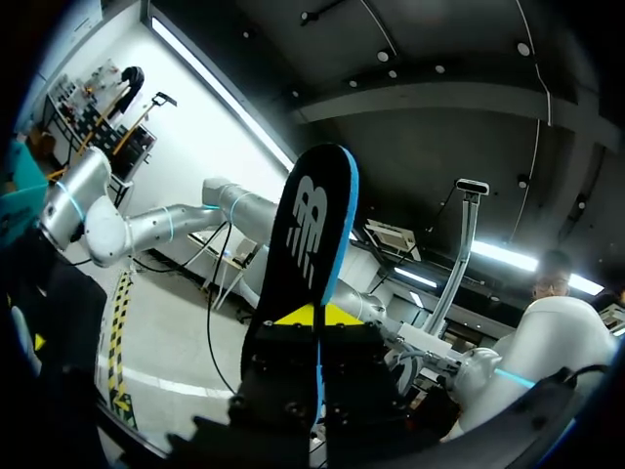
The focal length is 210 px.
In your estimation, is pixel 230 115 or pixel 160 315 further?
pixel 230 115

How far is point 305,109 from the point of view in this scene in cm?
249.4

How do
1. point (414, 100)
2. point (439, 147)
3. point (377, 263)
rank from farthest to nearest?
point (377, 263) → point (439, 147) → point (414, 100)

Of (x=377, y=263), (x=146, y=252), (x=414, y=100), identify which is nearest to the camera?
(x=414, y=100)

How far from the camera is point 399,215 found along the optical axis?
156.65 inches

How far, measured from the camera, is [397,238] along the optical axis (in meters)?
3.676

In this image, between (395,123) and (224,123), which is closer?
(395,123)

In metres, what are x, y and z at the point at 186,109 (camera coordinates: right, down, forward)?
(-1.873, -1.720, 2.131)

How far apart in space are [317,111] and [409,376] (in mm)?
2790

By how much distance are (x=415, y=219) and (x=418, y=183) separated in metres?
1.019

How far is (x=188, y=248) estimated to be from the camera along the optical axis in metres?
2.711

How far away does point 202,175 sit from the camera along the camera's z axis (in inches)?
101.61

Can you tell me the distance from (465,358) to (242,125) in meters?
3.485

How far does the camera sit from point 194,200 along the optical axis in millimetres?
2589

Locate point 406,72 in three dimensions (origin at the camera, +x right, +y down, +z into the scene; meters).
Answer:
(0.859, -1.503, 1.399)

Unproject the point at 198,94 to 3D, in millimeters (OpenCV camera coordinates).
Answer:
(-1748, -2008, 2176)

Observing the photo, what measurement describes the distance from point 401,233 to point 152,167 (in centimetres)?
408.6

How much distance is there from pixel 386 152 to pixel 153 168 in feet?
11.158

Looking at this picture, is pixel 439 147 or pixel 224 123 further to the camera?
pixel 224 123

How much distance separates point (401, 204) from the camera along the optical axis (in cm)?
370.0

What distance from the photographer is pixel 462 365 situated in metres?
0.304

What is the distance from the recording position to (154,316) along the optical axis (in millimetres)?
1393

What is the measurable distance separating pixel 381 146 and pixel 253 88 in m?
2.091
